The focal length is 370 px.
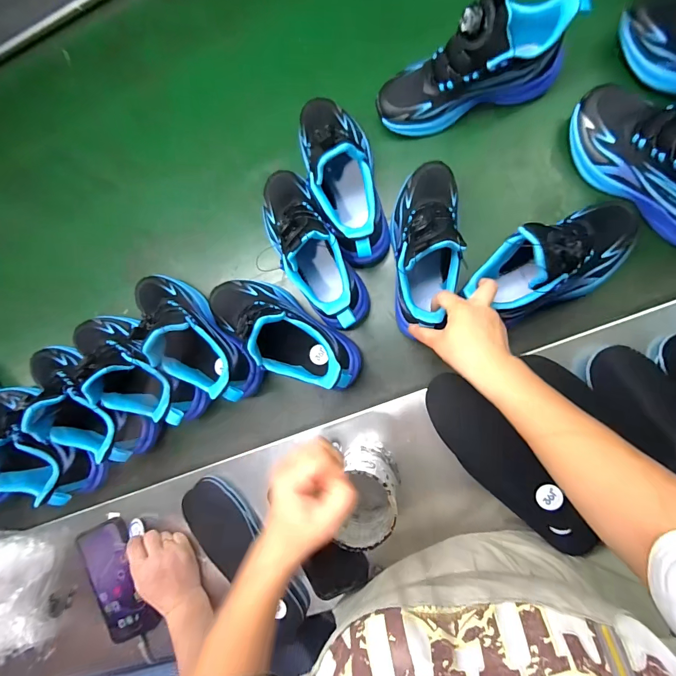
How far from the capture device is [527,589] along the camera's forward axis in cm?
23.1

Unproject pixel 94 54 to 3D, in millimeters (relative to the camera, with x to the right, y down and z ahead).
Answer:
(-422, -491, 642)

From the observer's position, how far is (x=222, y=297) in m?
0.520

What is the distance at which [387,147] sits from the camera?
0.550 m

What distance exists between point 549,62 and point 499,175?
134 millimetres

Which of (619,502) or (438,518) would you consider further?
(438,518)

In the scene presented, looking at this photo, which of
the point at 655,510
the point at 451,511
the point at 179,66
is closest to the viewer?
the point at 655,510

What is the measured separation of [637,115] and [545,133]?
10.2 centimetres

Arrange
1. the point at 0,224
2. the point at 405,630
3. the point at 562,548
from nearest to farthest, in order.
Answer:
the point at 405,630 → the point at 562,548 → the point at 0,224

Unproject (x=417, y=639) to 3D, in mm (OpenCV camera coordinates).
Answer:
(47, 180, 222)

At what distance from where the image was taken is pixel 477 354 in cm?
36.1

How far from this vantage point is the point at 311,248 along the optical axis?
0.529 m

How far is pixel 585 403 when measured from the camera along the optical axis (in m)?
0.465

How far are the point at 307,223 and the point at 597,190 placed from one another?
0.381m

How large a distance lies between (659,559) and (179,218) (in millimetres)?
660

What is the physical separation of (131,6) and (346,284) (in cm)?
64.4

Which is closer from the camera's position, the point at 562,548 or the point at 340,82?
the point at 562,548

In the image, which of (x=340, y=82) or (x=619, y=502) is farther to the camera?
(x=340, y=82)

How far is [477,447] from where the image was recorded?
0.433 metres

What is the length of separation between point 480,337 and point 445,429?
0.432 feet

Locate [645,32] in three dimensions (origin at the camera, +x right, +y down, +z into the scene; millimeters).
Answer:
(367, -364, 442)

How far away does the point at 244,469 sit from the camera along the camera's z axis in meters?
0.540

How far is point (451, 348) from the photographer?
37.6cm
